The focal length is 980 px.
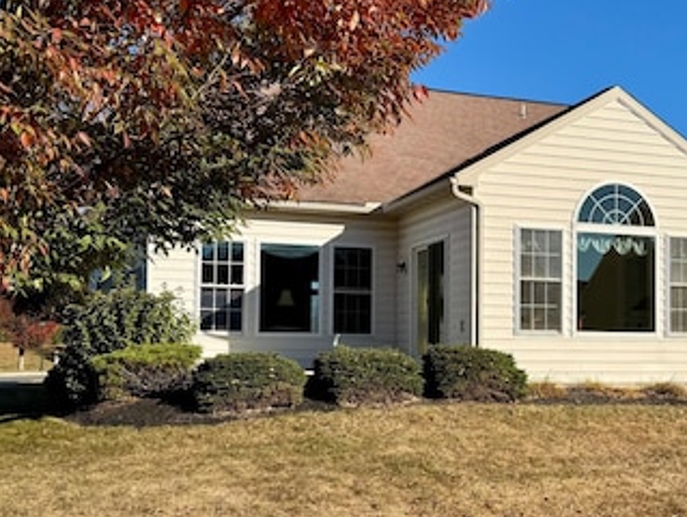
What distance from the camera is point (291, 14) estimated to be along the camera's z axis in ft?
15.9

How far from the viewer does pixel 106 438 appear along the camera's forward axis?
1087 cm

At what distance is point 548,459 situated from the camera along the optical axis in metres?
9.12

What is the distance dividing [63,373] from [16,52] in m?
10.6

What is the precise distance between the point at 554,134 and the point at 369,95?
8.60 m

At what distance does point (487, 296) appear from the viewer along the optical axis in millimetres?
13639

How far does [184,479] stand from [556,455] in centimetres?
350

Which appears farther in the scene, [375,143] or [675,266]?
[375,143]

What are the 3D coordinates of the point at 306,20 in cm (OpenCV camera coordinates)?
(-17, -117, 493)

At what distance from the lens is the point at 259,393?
38.8 ft

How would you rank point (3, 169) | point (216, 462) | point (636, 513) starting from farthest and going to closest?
point (216, 462), point (636, 513), point (3, 169)

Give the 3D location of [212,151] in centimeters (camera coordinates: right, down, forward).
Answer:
(-77, -64, 605)

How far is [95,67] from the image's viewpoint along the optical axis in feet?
14.7

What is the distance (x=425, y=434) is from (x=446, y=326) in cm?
467

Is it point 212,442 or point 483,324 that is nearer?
point 212,442

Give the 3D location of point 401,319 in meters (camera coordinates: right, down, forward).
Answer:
(1.00, 1.05, 16.62)

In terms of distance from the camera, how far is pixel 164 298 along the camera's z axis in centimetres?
1510

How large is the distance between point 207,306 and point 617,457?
27.6ft

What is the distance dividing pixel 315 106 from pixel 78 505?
3927 mm

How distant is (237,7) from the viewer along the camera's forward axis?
5382mm

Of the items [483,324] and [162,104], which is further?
[483,324]

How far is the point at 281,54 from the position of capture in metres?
5.61

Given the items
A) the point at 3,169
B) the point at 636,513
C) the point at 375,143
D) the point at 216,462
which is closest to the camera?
the point at 3,169
